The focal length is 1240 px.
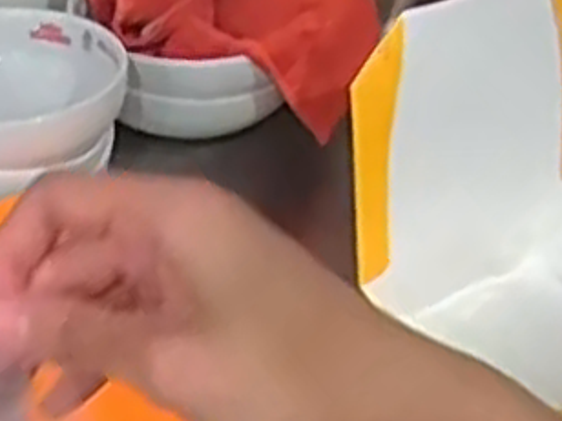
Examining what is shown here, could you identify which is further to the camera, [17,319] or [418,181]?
[418,181]

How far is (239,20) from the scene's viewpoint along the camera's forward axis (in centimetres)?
87.3

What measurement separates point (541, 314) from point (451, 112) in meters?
0.15

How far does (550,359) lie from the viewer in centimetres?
74.8

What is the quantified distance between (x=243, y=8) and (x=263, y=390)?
1.931 ft

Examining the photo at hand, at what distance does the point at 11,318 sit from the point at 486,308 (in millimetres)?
477

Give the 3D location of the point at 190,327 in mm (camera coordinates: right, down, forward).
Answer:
(-23, 30, 316)

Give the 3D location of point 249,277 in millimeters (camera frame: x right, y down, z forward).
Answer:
(-8, 17, 315)

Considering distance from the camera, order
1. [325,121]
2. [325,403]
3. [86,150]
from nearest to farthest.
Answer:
[325,403], [86,150], [325,121]

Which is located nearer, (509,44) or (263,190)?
(509,44)

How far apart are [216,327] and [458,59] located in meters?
0.52

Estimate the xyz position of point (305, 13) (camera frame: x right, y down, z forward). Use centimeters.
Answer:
(1.6, -13.0, 81.5)

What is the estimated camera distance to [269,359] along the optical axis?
12.30 inches

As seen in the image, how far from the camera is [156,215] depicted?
0.32 metres

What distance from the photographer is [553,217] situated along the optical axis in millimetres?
823

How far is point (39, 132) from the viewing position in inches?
27.70

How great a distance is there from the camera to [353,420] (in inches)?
12.24

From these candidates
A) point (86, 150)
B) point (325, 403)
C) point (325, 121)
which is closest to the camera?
point (325, 403)

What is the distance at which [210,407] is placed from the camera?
0.31 meters

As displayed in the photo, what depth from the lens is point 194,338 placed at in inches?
12.39

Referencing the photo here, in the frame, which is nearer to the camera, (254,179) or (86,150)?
(86,150)

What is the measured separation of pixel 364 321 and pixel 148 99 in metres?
0.52

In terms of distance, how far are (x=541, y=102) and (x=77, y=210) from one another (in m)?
0.51
